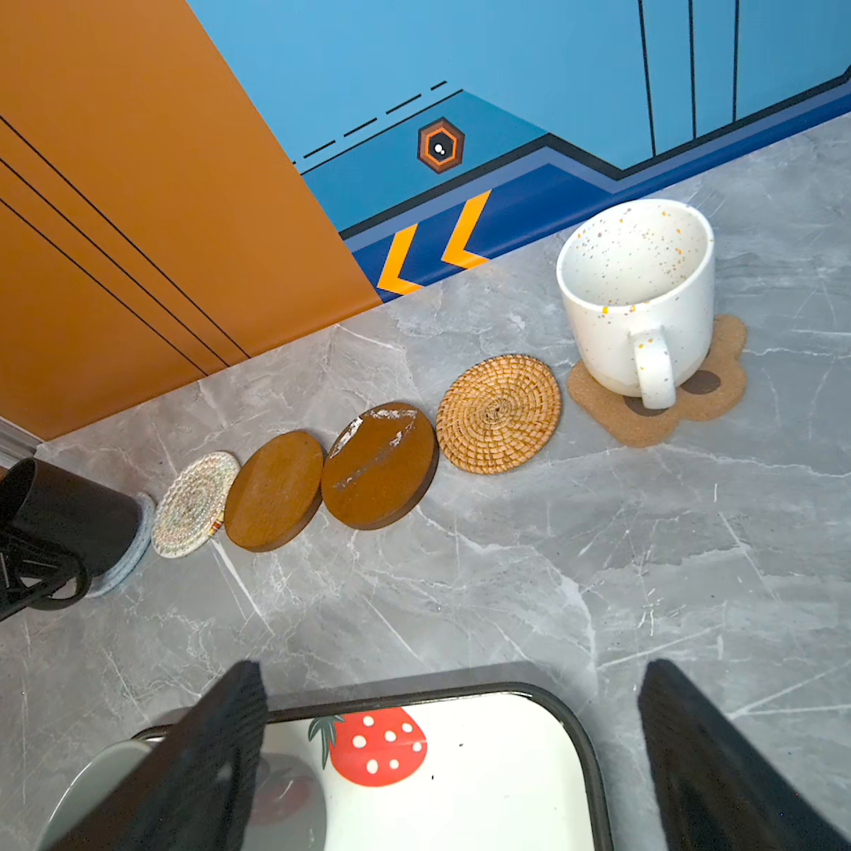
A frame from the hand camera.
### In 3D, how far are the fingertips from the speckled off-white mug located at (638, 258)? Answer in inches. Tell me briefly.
12.3 in.

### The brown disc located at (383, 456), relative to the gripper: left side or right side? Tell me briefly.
It's left for the brown disc located at (383, 456).

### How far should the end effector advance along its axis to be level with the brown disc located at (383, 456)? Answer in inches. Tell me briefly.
About 11.2 in.

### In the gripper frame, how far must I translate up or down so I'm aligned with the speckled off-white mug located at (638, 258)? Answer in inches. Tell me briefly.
Move the gripper 1.1 in up.

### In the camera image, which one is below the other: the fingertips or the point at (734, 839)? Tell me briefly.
In the camera image, the point at (734, 839) is below the fingertips.

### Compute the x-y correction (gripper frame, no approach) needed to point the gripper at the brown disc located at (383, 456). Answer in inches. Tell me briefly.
Move 2.4 in left and 4.9 in down.

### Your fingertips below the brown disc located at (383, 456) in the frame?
Yes.

